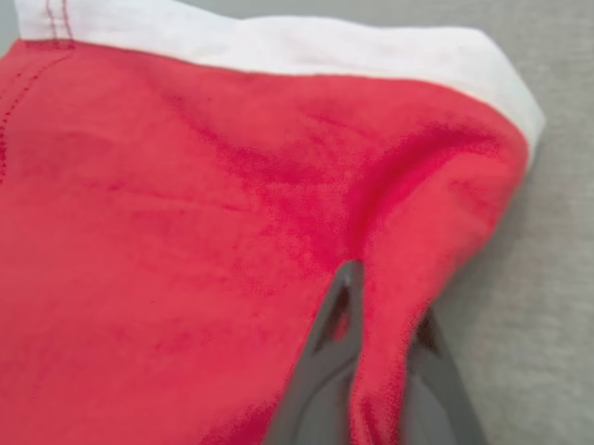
As seen in the photo, which lies farther from the camera: pixel x=128, y=217 or pixel x=504, y=424?
Pixel x=128, y=217
Along the viewing direction, how far away is pixel x=544, y=94, in m?
0.136 meters
Depth to pixel x=427, y=14, please. Use m.
0.204 meters
